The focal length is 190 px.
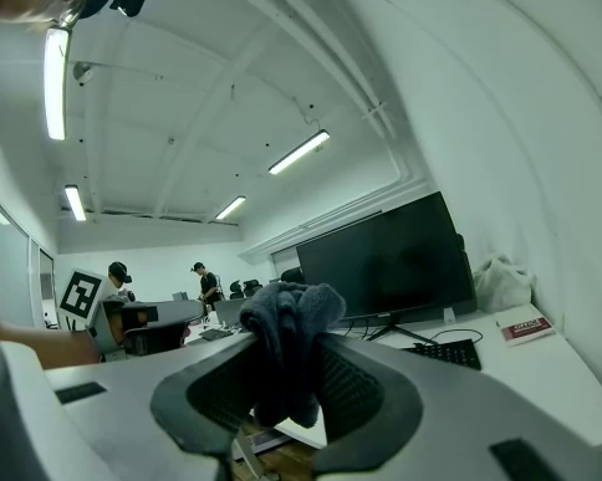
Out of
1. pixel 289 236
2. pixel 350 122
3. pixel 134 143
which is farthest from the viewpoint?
pixel 289 236

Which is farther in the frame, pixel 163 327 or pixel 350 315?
pixel 350 315

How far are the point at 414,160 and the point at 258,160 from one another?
299.9 cm

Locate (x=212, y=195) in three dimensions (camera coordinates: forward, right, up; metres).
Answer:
(4.414, -2.265, 1.149)

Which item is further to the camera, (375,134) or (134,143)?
(375,134)

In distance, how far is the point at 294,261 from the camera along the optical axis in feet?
17.074

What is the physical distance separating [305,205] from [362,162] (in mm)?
1601

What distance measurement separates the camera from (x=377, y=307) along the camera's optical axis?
2.114 ft

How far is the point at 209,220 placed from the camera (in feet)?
17.098

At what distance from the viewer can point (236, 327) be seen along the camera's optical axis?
1438 mm

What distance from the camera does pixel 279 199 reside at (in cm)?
475.2

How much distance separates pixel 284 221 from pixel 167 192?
2.870 metres

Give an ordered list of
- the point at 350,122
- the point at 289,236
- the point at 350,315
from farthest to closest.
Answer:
the point at 289,236 > the point at 350,122 > the point at 350,315

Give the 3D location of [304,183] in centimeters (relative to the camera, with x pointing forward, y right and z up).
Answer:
(424.0, 7.9, 132.7)

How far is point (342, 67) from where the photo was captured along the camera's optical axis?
1566 millimetres

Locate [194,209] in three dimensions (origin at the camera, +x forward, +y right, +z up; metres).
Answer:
(4.822, -3.017, 0.888)

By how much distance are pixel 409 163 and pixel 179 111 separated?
373.0cm

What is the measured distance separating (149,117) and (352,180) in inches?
140.89

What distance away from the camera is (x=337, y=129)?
3117 millimetres

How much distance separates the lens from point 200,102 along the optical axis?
1.982 m

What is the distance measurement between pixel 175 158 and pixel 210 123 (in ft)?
3.079

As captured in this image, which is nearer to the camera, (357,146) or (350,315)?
(350,315)

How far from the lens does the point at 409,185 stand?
3169mm
